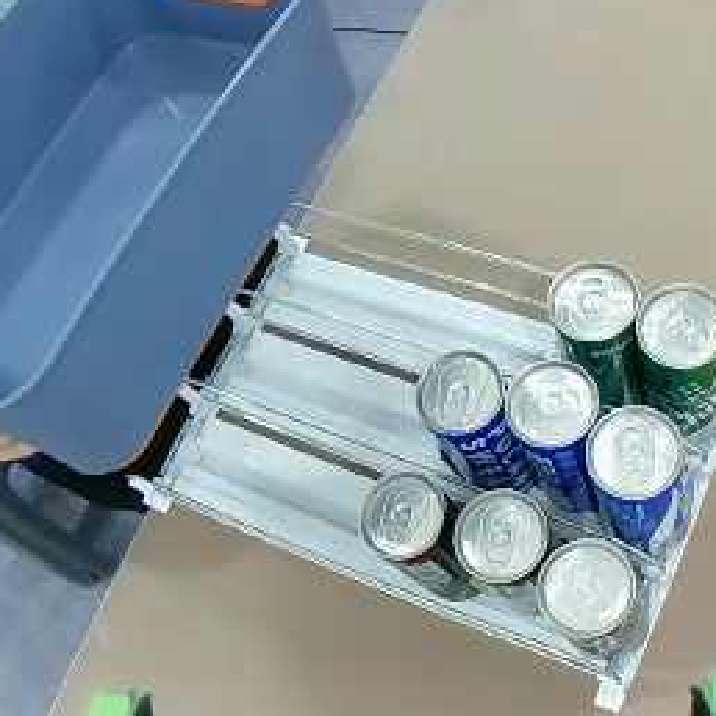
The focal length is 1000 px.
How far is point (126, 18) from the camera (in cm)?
63.5
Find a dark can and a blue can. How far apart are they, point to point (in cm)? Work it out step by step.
Dark can: pixel (553, 401), depth ≈ 53.5 cm
Blue can: pixel (462, 412), depth ≈ 54.8 cm
Difference in the image plane ≈ 4.9 cm
Depth difference = 54.8 − 53.5 = 1.3 cm
Total distance = √(difference in the image plane² + depth difference²) = √(4.9² + 1.3²) = 5.1 cm
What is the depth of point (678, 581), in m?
0.620
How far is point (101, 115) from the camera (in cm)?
63.4
